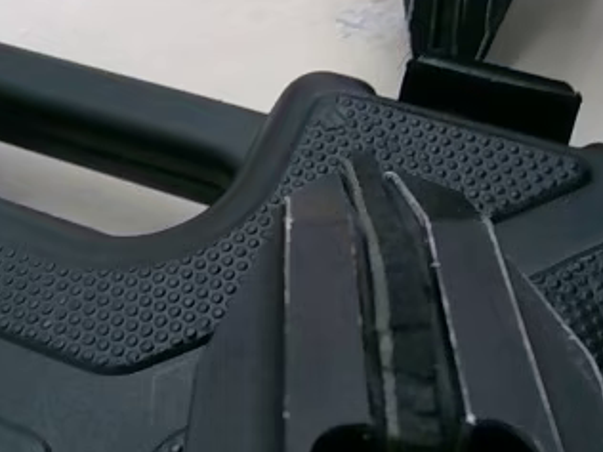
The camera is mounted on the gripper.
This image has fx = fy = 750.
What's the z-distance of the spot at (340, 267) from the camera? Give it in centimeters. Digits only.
7.6

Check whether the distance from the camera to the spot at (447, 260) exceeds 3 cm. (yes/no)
Yes.

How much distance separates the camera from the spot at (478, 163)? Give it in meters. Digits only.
0.114

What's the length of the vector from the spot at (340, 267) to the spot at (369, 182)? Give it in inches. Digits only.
1.1

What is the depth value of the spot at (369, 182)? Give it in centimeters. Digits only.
10.2

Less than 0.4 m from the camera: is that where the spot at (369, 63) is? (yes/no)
Yes.

